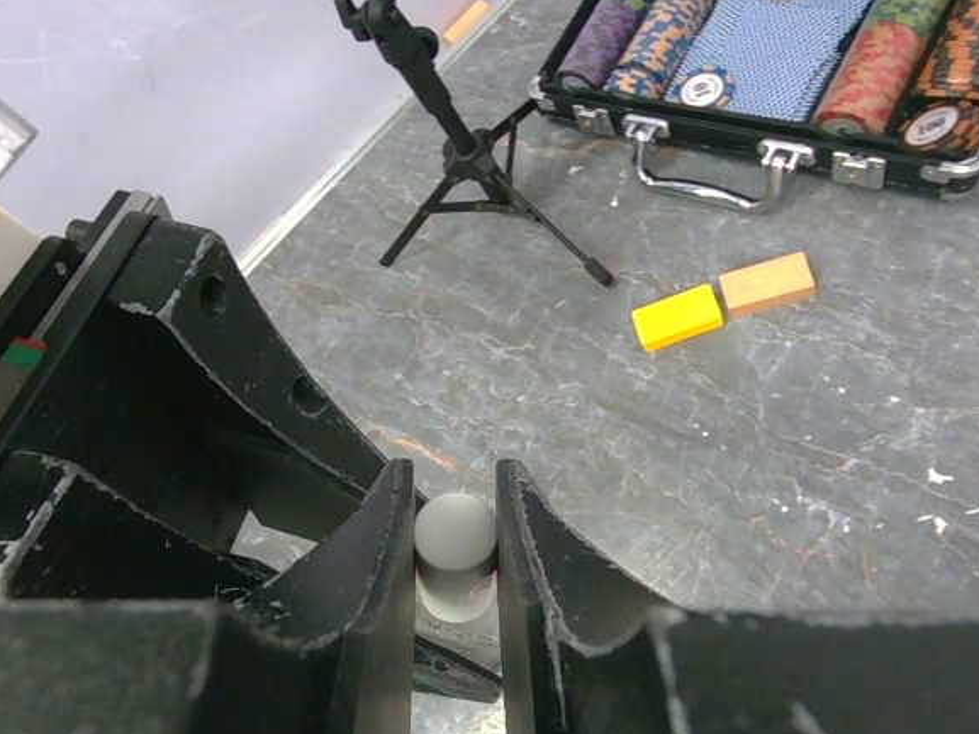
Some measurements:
If the arm reached for the image centre instead of the yellow block at pixel (677, 317), which way would it need to shift to reach the yellow block at pixel (677, 317), left or right? Format: JSON
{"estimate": "right"}
Suppose two grippers wait at opposite side edges of the image. Which one, right or left, has the shorter reach to the yellow block at pixel (677, 317)? Format: JSON
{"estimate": "right"}
